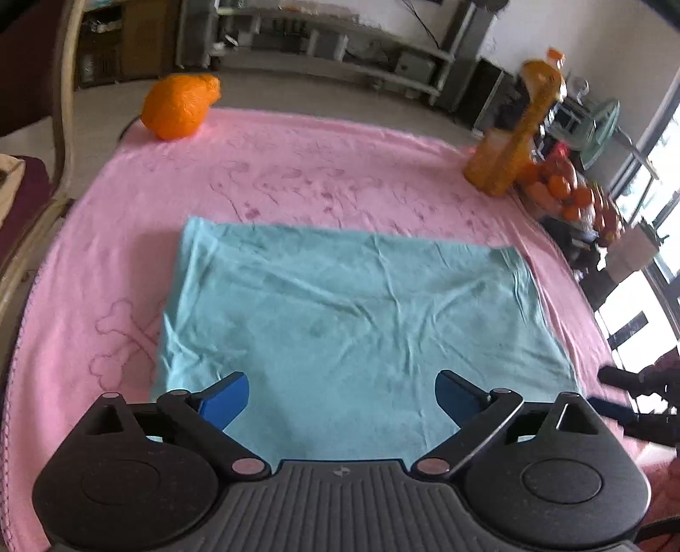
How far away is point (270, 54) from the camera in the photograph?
1.572 meters

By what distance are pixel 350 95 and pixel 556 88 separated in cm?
179.6

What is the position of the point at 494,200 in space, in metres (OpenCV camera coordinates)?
(0.256, -0.169, 0.474)

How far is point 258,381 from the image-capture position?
198 millimetres

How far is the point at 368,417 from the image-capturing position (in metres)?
0.206

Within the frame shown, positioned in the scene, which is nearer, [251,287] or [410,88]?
[251,287]

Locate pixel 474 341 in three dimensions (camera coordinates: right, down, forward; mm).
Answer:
(120, 38, 270)

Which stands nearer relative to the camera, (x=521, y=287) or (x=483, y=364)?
(x=483, y=364)

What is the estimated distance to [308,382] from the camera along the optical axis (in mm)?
209

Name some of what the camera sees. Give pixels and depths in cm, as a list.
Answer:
- pink towel [296, 170]: 36.8 cm
- teal garment [348, 314]: 25.2 cm
- orange citrus fruit [179, 106]: 30.3 cm
- orange juice bottle [510, 139]: 39.8 cm

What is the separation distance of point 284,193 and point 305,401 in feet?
0.763

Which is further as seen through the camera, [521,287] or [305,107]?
[305,107]

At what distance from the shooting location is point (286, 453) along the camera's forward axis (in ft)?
0.579

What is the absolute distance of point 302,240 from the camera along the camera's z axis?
0.287m

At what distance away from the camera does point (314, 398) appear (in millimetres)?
203

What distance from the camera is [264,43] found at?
5.057 feet

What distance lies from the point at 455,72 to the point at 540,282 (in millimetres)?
2207

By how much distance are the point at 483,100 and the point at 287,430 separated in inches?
95.65
